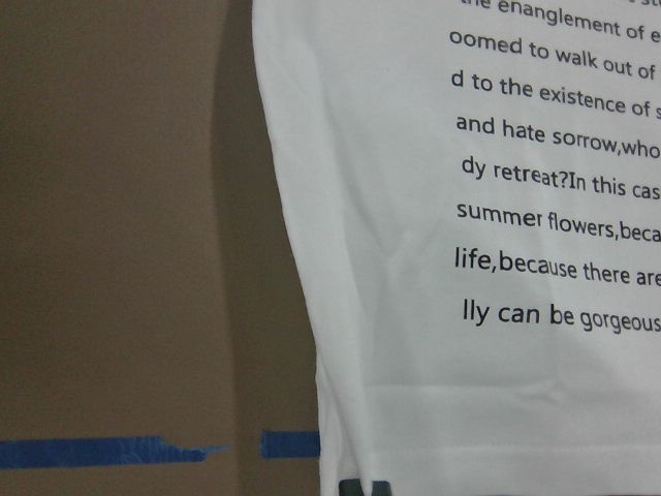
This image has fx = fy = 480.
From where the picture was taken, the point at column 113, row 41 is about 20.2 cm away.
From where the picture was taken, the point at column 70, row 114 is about 19.5 cm away.
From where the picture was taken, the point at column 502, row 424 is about 20.8 cm away.
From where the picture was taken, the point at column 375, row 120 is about 21.7 cm away.
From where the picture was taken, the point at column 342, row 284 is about 19.0 cm away.
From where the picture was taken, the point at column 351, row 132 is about 21.3 cm away.
